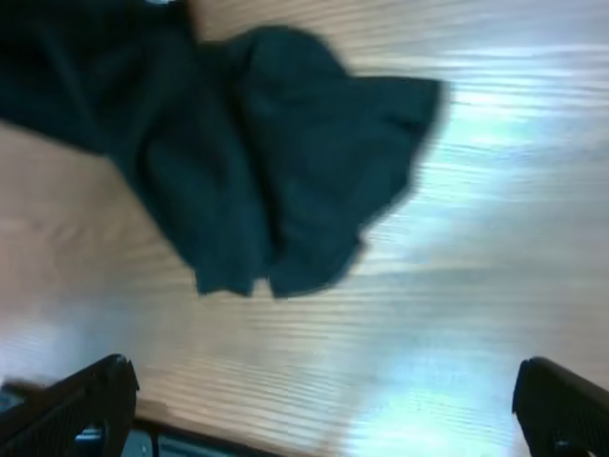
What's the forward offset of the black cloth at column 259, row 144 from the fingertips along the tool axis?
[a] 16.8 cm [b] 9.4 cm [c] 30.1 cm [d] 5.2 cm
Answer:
c
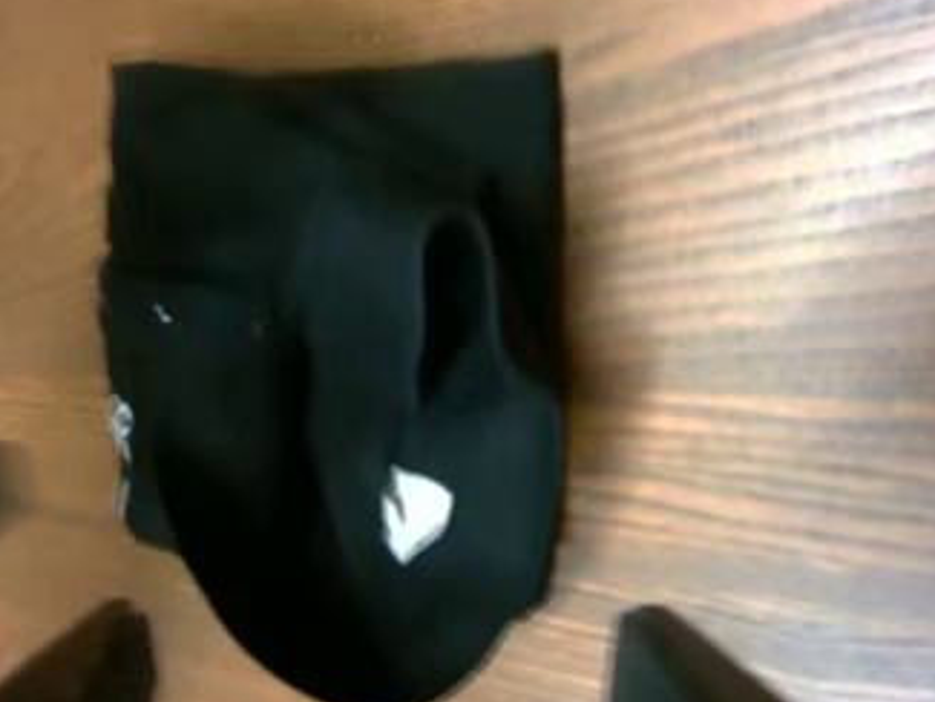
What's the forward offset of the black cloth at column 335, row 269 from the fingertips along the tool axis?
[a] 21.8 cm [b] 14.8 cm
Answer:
a
